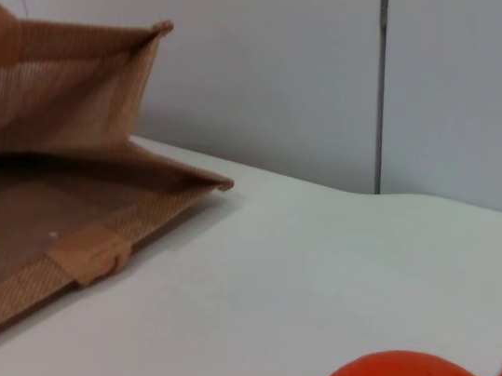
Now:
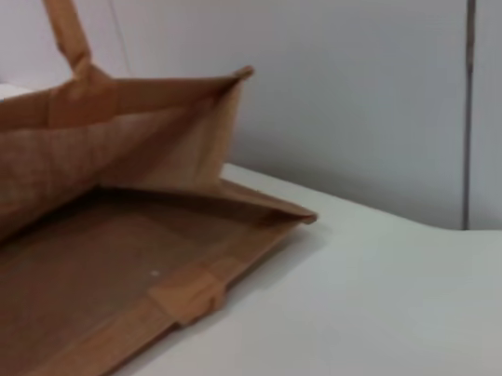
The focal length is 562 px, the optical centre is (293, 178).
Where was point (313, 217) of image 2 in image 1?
[228, 183]
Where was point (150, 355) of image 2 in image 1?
[44, 315]
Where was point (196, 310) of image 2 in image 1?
[98, 268]
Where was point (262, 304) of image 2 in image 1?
[170, 264]
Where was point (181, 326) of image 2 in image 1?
[80, 286]
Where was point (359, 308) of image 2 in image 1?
[271, 265]
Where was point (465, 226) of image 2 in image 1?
[377, 191]
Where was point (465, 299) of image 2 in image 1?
[375, 255]
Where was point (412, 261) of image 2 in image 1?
[326, 223]
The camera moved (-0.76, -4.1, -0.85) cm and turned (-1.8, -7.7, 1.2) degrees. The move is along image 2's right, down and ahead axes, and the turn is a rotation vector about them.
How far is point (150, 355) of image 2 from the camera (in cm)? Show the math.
Match in image 1: (44, 315)
Lens distortion: small
With the camera's turn undone = (44, 315) rotated by (1.8, 7.7, -1.2) degrees = (134, 295)
Shift in y = 295 - 355 = -60 px
Pixels from centre = 295 - 178 = 117 px
Depth = (focal length * move down - pixels from centre * move ahead) / shift = (562 * (-4.1) - 117 * (-0.85)) / (-60) = (-2304.2 - (-99.45)) / (-60) = -2204.75 / (-60) = 36.7 cm
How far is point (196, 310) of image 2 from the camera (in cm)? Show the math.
Match in image 1: (98, 268)
Lens distortion: small
With the camera's turn undone = (98, 268) rotated by (1.8, 7.7, -1.2) degrees = (182, 250)
Shift in y = 250 - 310 = -60 px
Pixels from centre = 250 - 178 = 72 px
Depth = (focal length * move down - pixels from centre * move ahead) / shift = (562 * (-4.1) - 72 * (-0.85)) / (-60) = (-2304.2 - (-61.2)) / (-60) = -2243 / (-60) = 37.4 cm
